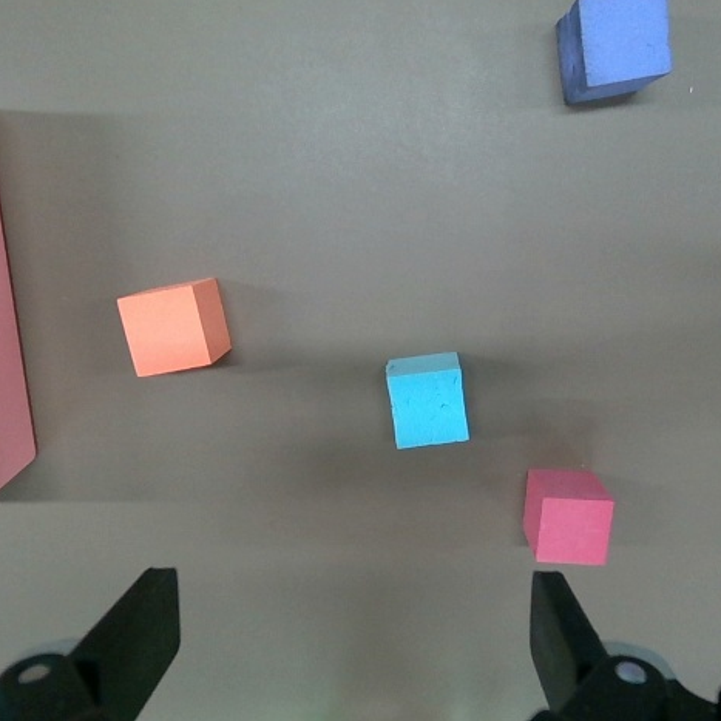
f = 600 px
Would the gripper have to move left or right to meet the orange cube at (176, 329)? left
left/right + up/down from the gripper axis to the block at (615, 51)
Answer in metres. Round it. right by 0.16 m, up by 0.25 m
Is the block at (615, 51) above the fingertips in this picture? yes
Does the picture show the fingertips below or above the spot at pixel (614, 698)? above
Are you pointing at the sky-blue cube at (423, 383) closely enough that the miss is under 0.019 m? no
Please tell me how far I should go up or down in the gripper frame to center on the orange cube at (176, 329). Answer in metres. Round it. up by 0.06 m
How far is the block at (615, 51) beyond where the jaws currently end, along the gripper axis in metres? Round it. approximately 0.27 m
